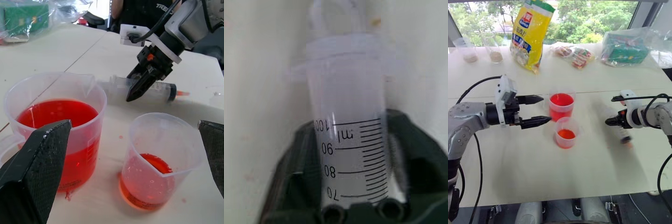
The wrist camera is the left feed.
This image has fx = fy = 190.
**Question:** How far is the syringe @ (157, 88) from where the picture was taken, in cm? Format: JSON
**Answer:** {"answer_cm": 34.0}

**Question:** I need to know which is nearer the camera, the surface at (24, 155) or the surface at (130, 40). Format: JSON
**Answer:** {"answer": "surface at (24, 155)"}

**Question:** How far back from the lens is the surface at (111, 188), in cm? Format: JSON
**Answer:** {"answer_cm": 21.8}

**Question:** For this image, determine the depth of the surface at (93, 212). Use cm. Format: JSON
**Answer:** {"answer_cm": 19.3}

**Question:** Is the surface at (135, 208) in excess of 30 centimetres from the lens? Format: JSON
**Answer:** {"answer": false}

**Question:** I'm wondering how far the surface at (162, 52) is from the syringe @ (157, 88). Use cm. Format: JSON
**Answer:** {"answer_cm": 6.8}

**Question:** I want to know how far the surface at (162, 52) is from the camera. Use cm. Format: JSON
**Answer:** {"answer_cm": 29.8}

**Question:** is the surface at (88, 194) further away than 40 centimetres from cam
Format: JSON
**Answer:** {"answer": false}

